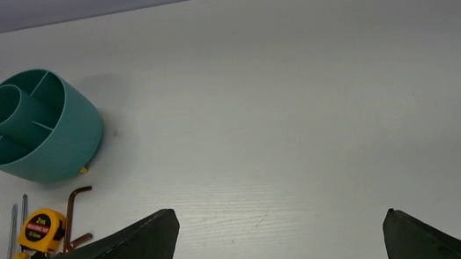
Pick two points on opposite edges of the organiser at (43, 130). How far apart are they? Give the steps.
Physical span ~ 15.5 cm
Edges: (51, 71), (51, 182)
Span in pixels = 182 - 71 = 111 px
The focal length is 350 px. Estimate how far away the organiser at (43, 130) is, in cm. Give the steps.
Distance = focal length * physical span / span in pixels = 350 * 15.5 / 111 = 48.9 cm
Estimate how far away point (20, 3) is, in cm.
65.1
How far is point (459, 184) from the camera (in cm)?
39.9
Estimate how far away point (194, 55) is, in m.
0.559
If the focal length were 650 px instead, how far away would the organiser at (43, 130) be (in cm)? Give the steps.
Distance = focal length * physical span / span in pixels = 650 * 15.5 / 111 = 90.8 cm
